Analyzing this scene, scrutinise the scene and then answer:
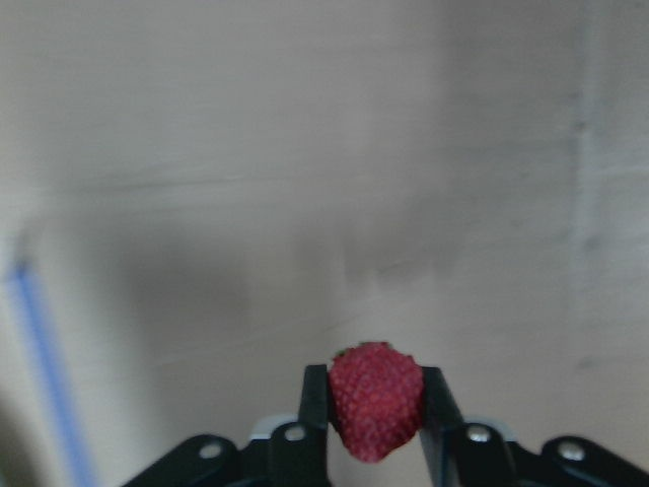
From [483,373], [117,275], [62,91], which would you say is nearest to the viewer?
[62,91]

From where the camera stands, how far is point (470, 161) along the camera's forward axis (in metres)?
0.180

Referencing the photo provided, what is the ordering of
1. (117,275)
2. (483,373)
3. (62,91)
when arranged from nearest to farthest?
(62,91), (117,275), (483,373)

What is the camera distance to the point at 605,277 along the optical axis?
20.0cm

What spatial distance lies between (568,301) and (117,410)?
195mm

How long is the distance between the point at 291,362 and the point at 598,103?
157mm

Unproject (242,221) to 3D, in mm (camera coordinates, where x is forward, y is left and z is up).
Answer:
(177, 34, 8)

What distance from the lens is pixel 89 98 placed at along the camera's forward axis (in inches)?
6.30

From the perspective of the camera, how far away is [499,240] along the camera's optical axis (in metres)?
0.190

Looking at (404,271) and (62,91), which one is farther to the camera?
(404,271)

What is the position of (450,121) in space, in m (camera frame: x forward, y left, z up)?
(0.175, -0.043, 0.045)

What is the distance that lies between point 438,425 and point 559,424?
0.448 feet

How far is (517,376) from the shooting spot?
210 millimetres

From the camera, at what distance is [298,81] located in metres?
0.166

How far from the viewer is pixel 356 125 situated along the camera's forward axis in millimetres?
173

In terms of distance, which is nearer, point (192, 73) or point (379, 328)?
point (192, 73)

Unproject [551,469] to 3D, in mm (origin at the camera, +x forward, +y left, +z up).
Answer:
(100, -46, -48)

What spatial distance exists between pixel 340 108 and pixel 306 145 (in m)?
0.018

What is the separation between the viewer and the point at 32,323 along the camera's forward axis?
0.183 m

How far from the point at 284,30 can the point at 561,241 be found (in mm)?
134

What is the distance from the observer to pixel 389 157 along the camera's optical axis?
17.7 centimetres

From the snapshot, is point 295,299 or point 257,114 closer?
point 257,114

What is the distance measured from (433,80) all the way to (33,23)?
0.439 ft
